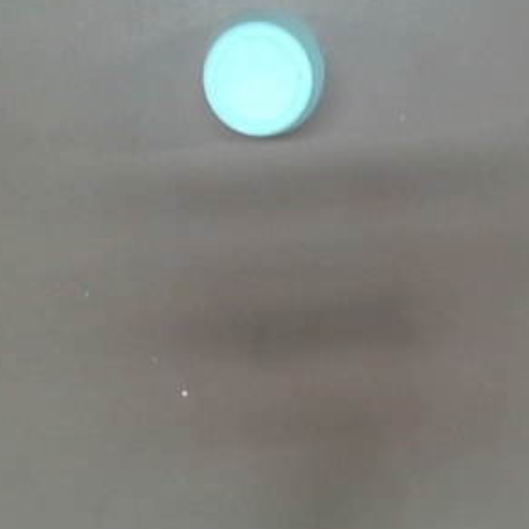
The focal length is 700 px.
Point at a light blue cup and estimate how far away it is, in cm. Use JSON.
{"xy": [266, 62], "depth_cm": 35.5}
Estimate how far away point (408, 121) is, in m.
0.447
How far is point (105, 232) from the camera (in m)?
0.470
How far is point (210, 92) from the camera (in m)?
0.360
